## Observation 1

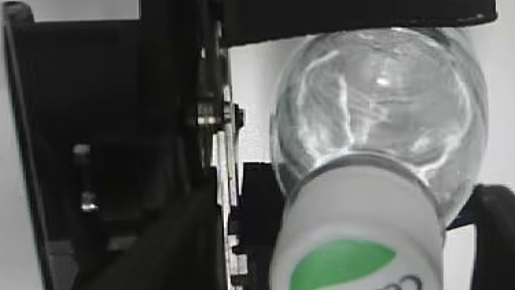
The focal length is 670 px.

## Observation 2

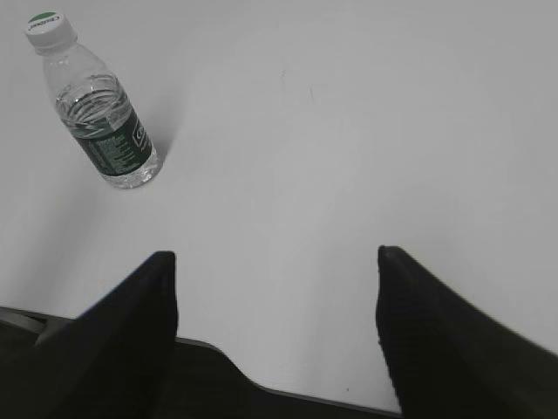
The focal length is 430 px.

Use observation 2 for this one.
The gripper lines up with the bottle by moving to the left.
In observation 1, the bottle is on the right.
